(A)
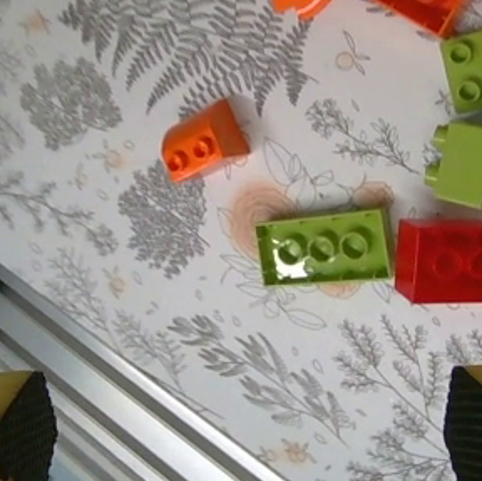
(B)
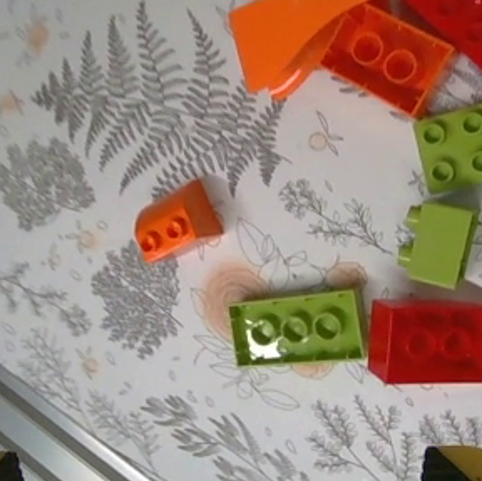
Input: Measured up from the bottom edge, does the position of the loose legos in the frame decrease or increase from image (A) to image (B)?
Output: decrease
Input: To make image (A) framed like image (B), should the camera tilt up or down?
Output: up
